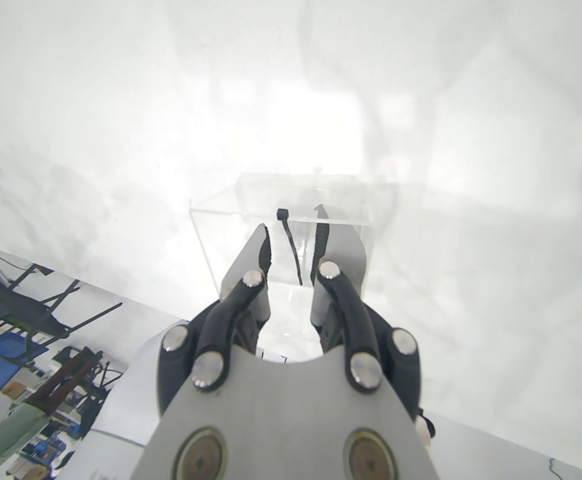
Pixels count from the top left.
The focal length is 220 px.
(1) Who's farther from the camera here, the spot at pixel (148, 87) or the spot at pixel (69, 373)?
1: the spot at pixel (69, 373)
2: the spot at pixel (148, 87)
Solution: 1
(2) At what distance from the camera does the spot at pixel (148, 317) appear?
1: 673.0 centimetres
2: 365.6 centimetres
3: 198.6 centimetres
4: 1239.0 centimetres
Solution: 3
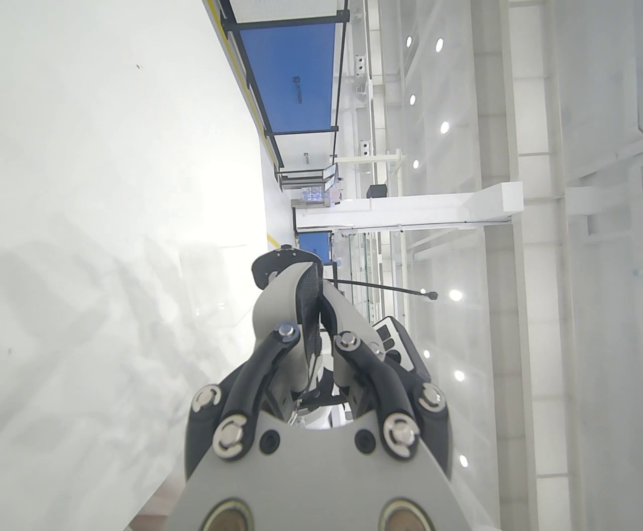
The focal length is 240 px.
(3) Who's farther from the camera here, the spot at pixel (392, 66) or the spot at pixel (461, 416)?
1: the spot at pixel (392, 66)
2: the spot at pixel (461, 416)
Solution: 1
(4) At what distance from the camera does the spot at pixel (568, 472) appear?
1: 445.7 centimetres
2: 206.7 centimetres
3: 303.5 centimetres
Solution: 3
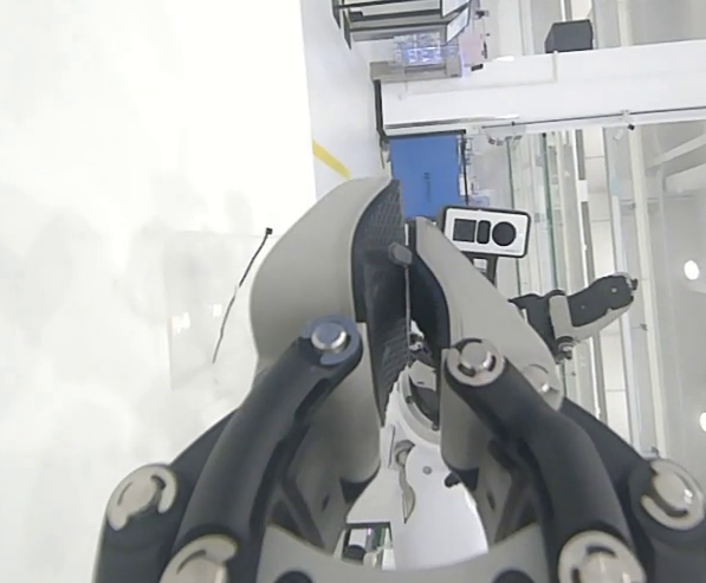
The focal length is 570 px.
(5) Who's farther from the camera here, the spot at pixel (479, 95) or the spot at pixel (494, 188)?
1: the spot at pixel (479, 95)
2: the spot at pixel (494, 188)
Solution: 2
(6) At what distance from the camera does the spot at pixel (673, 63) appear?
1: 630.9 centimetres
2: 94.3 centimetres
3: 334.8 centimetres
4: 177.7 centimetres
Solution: 3
